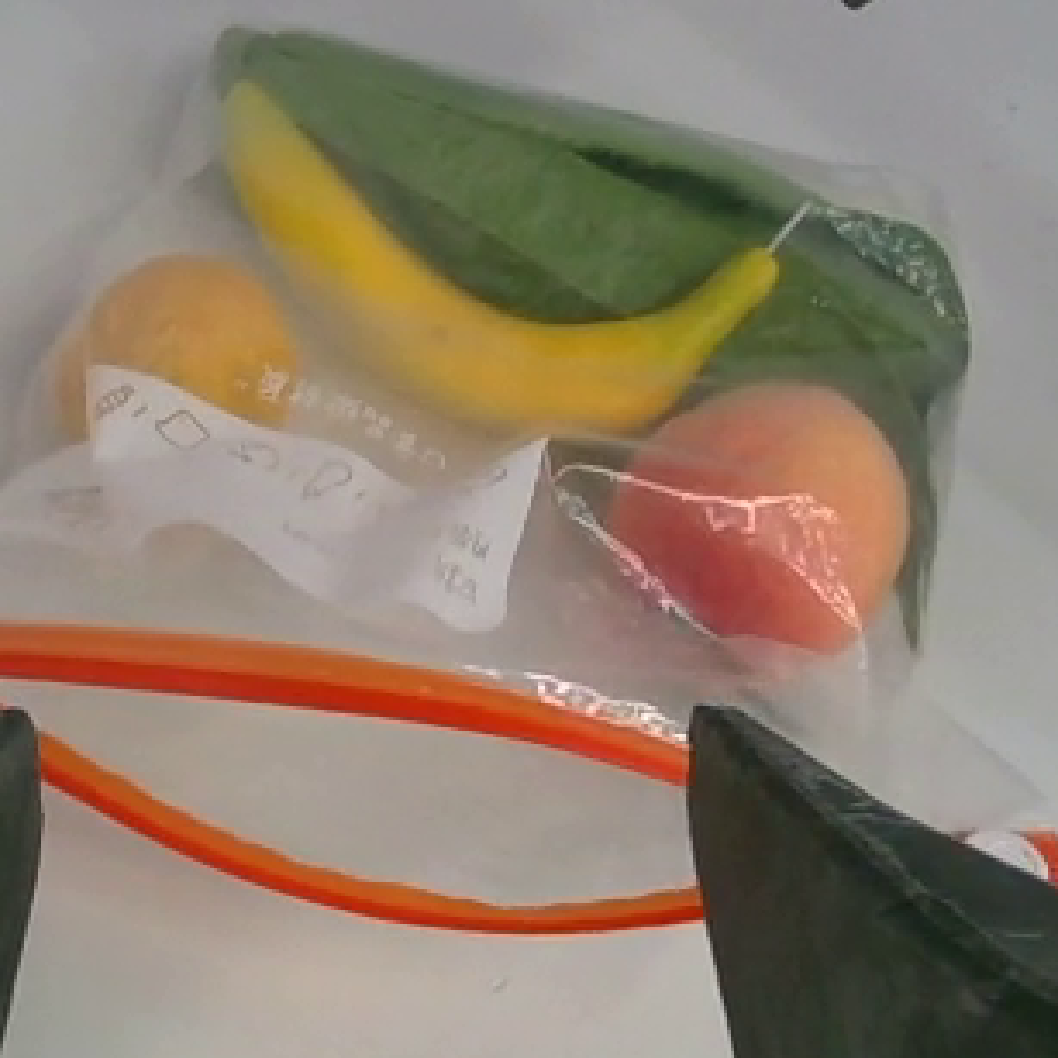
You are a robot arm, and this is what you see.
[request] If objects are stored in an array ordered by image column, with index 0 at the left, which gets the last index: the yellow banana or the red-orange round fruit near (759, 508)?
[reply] the red-orange round fruit
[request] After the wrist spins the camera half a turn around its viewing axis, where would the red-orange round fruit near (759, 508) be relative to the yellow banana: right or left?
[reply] left
